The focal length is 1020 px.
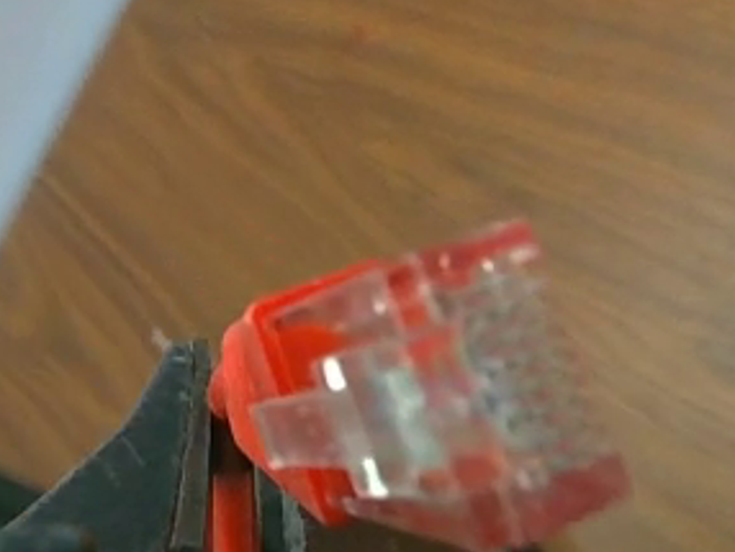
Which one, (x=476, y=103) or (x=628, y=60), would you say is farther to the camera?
(x=476, y=103)

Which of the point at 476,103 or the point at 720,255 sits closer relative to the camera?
the point at 720,255

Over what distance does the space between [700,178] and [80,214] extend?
1.323 feet

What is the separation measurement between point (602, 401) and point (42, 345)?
15.12 inches

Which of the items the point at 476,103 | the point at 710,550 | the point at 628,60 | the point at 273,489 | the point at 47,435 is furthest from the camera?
the point at 47,435

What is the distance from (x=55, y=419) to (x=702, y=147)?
0.397 metres

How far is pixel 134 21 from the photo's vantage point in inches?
26.15

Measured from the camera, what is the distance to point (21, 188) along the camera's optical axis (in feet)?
2.303

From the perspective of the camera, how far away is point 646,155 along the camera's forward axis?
39.1 centimetres

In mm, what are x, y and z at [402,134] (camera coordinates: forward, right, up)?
(476, 15, 66)

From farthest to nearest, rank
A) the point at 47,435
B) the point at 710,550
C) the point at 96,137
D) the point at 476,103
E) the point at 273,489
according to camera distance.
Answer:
the point at 96,137 → the point at 47,435 → the point at 476,103 → the point at 710,550 → the point at 273,489

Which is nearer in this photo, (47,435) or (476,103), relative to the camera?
(476,103)

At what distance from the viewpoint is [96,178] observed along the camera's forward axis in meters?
0.640

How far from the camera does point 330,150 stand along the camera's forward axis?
50.4 centimetres

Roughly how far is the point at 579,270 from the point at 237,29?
0.284 meters

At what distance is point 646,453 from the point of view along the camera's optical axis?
0.360 m

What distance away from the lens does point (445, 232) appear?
1.447ft

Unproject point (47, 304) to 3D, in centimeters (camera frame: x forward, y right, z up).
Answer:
(63.6, -20.7, -1.8)

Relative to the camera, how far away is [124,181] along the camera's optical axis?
0.619 metres

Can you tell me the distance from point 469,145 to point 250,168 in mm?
141

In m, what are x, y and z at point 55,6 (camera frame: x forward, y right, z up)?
(0.683, -0.219, 0.190)

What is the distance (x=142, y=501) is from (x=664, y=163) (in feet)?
1.088

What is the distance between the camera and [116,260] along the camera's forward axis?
0.597 meters
